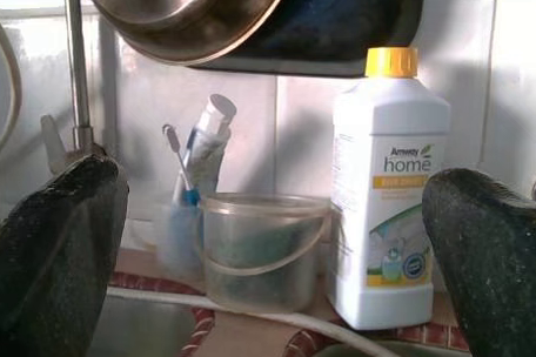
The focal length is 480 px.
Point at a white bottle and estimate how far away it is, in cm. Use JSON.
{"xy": [392, 123], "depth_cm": 35.1}
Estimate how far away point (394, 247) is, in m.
0.368
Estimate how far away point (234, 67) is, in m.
0.475
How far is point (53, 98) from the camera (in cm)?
56.5
